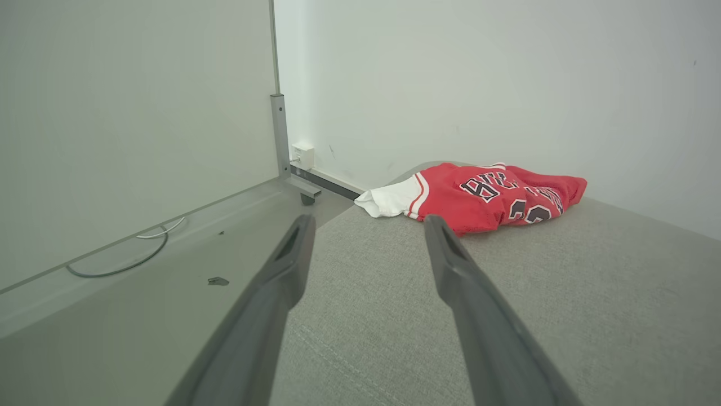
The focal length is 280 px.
Relative to the camera, is the spot at 355,334 nearer than the spot at 541,206?
=> yes
Depth of the spot at 128,36 from the viewer? (Unit: metres) Just the number.
=> 0.588
Does the spot at 92,161 lie farther from the camera than the spot at 483,320?
=> yes
Check which of the spot at 126,79 and the spot at 378,211 is farther from the camera.
=> spot at 126,79
Estimate, in the real 3D scene, the distance from the spot at 92,161 to the spot at 483,320. (Unit: metres) Just the number.
=> 0.846
what is distance between the spot at 378,211 and the spot at 128,36
(Unit: metres) Just the number.
=> 0.687
